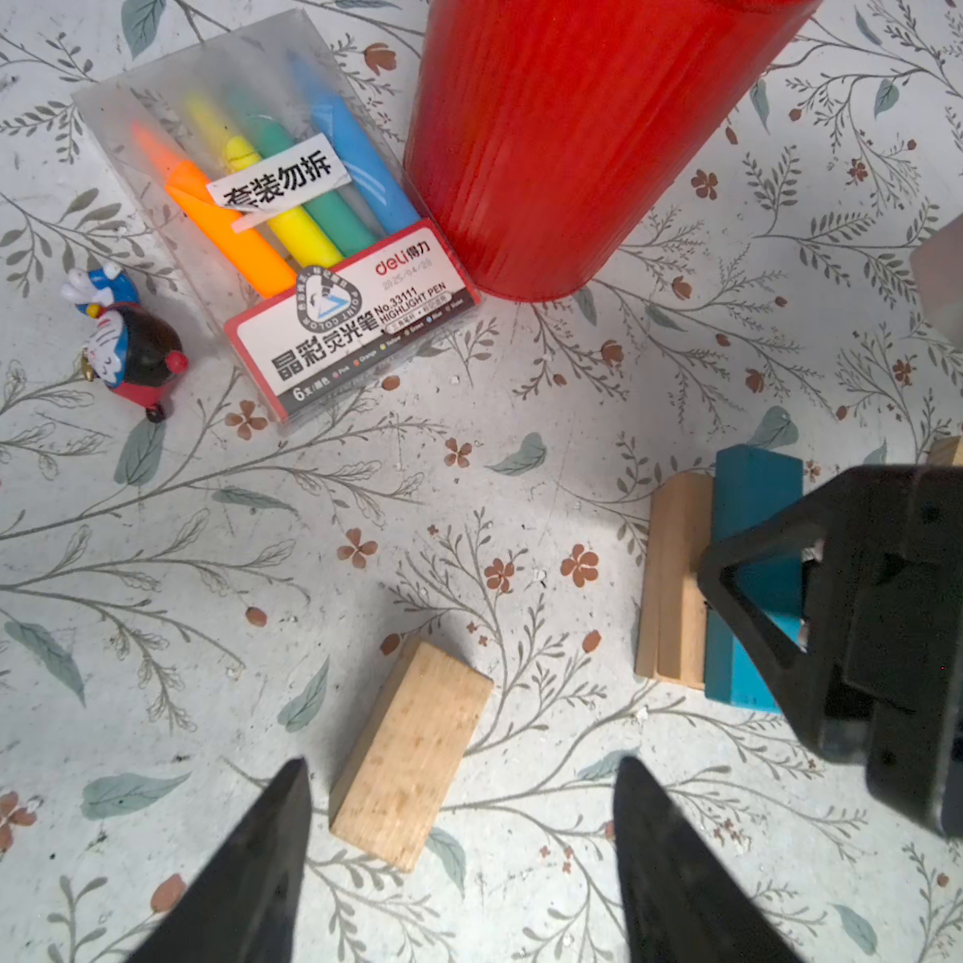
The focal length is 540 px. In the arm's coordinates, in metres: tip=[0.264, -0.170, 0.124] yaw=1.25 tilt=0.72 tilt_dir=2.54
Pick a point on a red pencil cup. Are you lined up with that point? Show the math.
Red pencil cup: at (574, 98)
Where the gripper would land, going straight down: (393, 711)
Error right in the picture ≈ 0.038 m
Error up in the picture ≈ 0.159 m
Picture right, in the arm's axes = (cos(yaw), sin(yaw)) = (cos(1.25), sin(1.25)) = (0.315, 0.949)
Picture up, in the arm's axes = (-sin(yaw), cos(yaw)) = (-0.949, 0.315)
Move = error right * picture right + error up * picture up = 0.038 * (0.315, 0.949) + 0.159 * (-0.949, 0.315) = (-0.139, 0.086) m
Goal = tip + move = (0.264, -0.170) + (-0.139, 0.086) = (0.125, -0.084) m
Distance to move = sqrt((-0.139)^2 + 0.086^2) = 0.163 m
Lined up (within 0.02 m)? 0.163 >= 0.02, so no
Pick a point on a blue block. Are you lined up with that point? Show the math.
Blue block: at (757, 476)
Where the gripper would land, going straight down: (393, 711)
Error right in the picture ≈ 0.133 m
Error up in the picture ≈ 0.075 m
Picture right, in the arm's axes = (cos(yaw), sin(yaw)) = (cos(1.25), sin(1.25)) = (0.315, 0.949)
Picture up, in the arm's axes = (-sin(yaw), cos(yaw)) = (-0.949, 0.315)
Move = error right * picture right + error up * picture up = 0.133 * (0.315, 0.949) + 0.075 * (-0.949, 0.315) = (-0.029, 0.150) m
Goal = tip + move = (0.264, -0.170) + (-0.029, 0.150) = (0.235, -0.020) m
Distance to move = sqrt((-0.029)^2 + 0.150^2) = 0.153 m
Lined up (within 0.02 m)? 0.153 >= 0.02, so no
